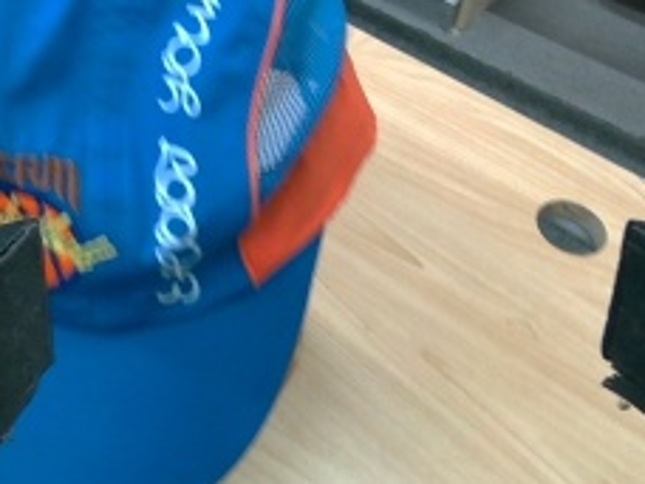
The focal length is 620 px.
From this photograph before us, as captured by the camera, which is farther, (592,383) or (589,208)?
(589,208)

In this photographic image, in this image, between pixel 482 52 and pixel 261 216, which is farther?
pixel 482 52

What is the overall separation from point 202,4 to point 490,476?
29.0 centimetres

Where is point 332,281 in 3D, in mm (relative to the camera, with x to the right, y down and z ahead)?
(6, 25, 407)

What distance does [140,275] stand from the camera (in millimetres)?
172

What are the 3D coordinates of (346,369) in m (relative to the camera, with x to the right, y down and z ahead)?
(0.013, 0.075, 0.373)

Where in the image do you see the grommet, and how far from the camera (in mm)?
[572,227], 457 mm

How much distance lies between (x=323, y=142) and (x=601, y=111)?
1.44 meters

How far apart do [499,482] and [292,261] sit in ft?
0.69

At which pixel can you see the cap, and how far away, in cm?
(142, 148), 17.0 cm

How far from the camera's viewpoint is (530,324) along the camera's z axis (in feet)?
1.33

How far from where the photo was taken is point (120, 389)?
190 mm

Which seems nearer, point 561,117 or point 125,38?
point 125,38

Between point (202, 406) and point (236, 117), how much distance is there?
95 millimetres

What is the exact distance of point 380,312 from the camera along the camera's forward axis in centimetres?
39.8

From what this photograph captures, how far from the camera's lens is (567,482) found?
0.35 metres

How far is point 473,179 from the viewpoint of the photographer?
1.555ft

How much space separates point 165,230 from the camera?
0.17 meters

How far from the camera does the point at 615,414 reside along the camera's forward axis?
0.38m
